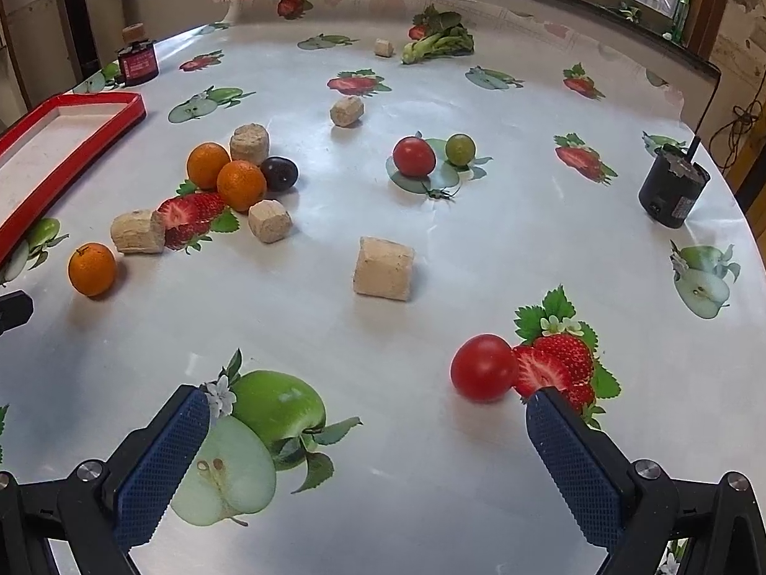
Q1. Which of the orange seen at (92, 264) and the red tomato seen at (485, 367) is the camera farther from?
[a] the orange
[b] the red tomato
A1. a

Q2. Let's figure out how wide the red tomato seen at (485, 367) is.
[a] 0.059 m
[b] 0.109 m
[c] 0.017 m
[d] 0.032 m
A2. d

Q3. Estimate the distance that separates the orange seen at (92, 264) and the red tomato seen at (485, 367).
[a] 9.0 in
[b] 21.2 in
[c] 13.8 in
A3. a

